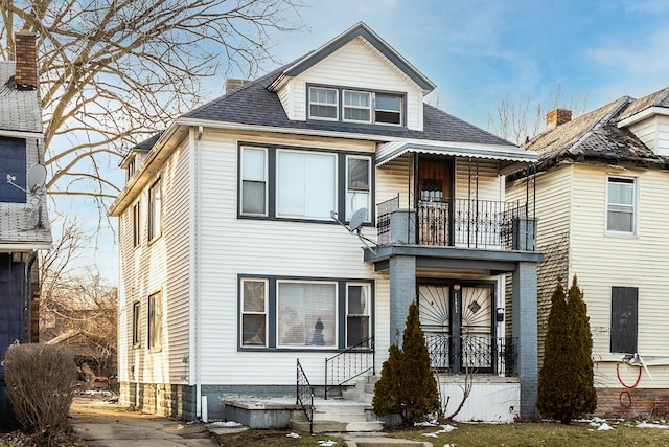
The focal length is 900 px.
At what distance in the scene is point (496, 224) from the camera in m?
20.9

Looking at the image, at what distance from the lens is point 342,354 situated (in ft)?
65.2

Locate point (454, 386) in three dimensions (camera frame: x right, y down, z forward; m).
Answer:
(2.49, 3.39, 18.75)

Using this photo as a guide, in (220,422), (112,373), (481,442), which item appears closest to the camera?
(481,442)

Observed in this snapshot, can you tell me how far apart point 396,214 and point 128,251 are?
12314 mm

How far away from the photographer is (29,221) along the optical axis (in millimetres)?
16984

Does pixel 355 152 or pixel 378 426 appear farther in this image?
pixel 355 152

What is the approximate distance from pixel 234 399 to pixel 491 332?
646cm

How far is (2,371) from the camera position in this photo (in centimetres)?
1627

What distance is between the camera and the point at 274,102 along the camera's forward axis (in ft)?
69.1

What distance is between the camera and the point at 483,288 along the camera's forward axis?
21484 millimetres

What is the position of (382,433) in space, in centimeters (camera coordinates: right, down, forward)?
(87, 386, 1655)

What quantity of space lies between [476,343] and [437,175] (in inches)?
160

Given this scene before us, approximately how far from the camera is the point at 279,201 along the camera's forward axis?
1992 centimetres

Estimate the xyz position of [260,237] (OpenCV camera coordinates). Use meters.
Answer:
(-1.61, 0.30, 19.64)

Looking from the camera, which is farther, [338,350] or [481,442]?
[338,350]

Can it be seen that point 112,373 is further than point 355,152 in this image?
Yes

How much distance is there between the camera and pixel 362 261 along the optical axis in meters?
20.3

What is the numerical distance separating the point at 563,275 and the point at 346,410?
25.8 ft

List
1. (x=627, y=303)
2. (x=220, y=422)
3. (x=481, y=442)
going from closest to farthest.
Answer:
1. (x=481, y=442)
2. (x=220, y=422)
3. (x=627, y=303)

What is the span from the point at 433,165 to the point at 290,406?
23.7 ft

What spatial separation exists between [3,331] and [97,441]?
2.84 m

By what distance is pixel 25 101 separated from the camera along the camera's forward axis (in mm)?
20438
